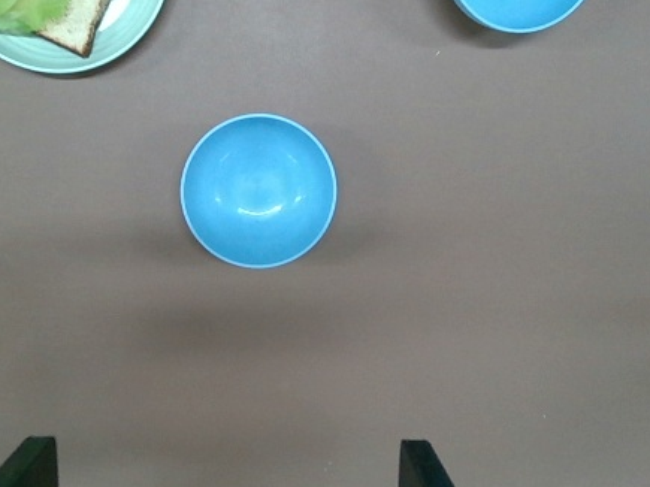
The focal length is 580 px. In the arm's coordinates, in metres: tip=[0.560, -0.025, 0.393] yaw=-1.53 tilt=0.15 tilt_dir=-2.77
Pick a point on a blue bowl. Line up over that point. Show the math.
Blue bowl: pixel (257, 188)
Going straight down, the gripper lands at: (236, 207)
Error right in the image ~ 0.020 m
Error up in the image ~ 0.017 m
Image right, in the arm's axes = (cos(yaw), sin(yaw)) = (cos(-1.53), sin(-1.53)) = (0.041, -0.999)
Image up, in the arm's axes = (-sin(yaw), cos(yaw)) = (0.999, 0.041)
Move = error right * image right + error up * image up = 0.020 * (0.041, -0.999) + 0.017 * (0.999, 0.041) = (0.018, -0.019) m
Target = tip + move = (0.560, -0.025) + (0.018, -0.019) = (0.578, -0.044) m
Length of the move = sqrt(0.018**2 + (-0.019)**2) = 0.026 m
Already lined up (within 0.02 m)? 0.026 >= 0.02, so no
